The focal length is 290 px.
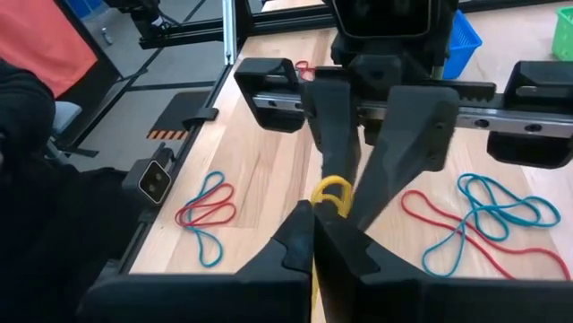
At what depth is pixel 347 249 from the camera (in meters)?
0.070

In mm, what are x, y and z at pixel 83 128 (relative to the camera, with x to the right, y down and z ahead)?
(-1489, -245, 2096)

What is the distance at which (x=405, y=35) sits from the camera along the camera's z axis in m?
0.152

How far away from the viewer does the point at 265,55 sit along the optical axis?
578mm

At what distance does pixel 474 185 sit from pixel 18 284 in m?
0.796

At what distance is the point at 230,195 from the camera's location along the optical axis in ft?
1.191

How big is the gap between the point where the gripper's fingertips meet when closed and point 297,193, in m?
0.239

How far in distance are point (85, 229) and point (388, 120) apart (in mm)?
786

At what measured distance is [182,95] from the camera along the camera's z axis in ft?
6.960

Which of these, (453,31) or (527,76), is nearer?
(527,76)

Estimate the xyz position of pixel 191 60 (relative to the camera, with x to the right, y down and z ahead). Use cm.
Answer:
(-82.9, -87.2, 247.8)

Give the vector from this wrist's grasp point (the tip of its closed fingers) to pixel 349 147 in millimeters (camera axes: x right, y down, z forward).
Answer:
(21, -26, 39)

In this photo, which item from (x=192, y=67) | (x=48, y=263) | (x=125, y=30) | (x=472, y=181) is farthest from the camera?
(x=125, y=30)

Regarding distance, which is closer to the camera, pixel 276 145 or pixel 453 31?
pixel 276 145

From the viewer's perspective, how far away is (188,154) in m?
0.430

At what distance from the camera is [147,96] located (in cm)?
224.1

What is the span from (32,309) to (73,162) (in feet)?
5.275

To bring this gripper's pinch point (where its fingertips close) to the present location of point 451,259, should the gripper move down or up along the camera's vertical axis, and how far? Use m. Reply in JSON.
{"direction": "down", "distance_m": 0.071}

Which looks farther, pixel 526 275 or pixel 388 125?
pixel 526 275

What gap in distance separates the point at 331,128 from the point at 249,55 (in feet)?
1.614

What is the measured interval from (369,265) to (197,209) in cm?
32.6

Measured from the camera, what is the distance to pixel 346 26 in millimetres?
159

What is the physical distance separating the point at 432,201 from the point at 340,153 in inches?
8.34

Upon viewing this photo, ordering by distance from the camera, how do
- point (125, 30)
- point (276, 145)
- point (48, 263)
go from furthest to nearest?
point (125, 30) → point (48, 263) → point (276, 145)

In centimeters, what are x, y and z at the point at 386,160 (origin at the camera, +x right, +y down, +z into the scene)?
(4.5, -0.1, 13.2)

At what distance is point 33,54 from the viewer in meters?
1.763

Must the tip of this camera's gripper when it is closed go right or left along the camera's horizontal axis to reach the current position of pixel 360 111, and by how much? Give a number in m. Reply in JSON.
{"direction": "right", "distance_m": 0.032}
